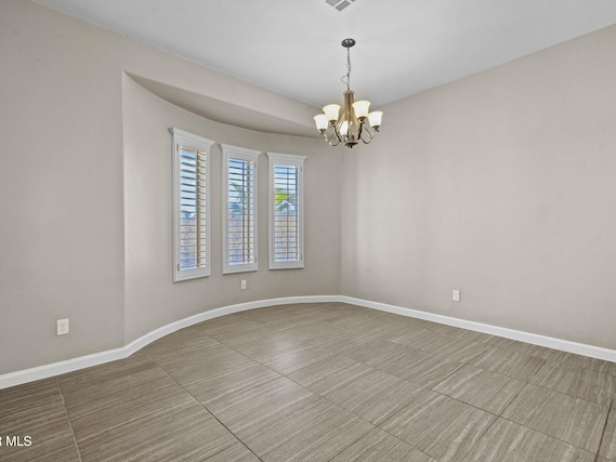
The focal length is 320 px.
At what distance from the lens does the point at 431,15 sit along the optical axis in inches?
110

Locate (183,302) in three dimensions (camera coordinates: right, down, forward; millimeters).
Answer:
(-1545, 884, 3969)

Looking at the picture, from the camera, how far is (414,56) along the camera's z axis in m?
3.46

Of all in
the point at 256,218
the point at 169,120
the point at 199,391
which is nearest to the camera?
the point at 199,391

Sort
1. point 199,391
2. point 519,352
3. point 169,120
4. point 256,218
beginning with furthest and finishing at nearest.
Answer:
point 256,218 > point 169,120 > point 519,352 > point 199,391

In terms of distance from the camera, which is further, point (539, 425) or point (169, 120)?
point (169, 120)

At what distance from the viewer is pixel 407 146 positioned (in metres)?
4.47

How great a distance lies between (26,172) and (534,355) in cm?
472

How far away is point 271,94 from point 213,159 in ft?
3.79

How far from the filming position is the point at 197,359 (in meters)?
2.99

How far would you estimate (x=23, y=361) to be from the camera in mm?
2514

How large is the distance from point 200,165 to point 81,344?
7.83 ft

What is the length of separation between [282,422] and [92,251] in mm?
2190

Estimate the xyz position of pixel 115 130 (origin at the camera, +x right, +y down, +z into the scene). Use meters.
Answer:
(-1.79, -0.94, 2.96)

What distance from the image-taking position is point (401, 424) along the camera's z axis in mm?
2002

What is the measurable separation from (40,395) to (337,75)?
4127 mm

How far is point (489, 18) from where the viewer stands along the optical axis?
2.86 meters

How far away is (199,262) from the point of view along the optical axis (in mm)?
4162

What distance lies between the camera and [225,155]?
4.50 meters

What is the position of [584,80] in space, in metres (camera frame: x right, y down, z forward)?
(2.62, -1.43, 3.11)

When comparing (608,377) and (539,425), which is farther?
(608,377)

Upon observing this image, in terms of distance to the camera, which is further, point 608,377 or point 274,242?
point 274,242

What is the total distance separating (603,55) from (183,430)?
4593mm
